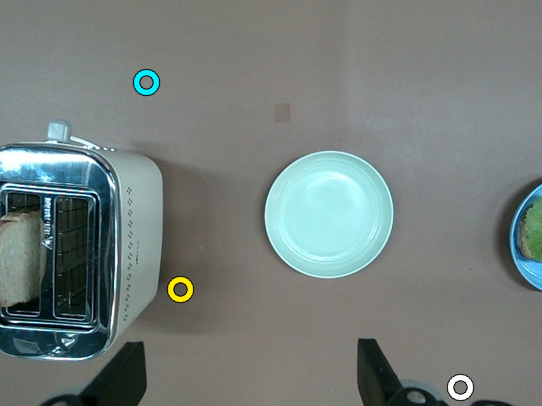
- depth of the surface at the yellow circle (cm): 59.0
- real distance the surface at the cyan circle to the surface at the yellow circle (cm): 33.2
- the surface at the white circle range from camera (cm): 60.7
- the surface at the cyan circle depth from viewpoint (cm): 55.9
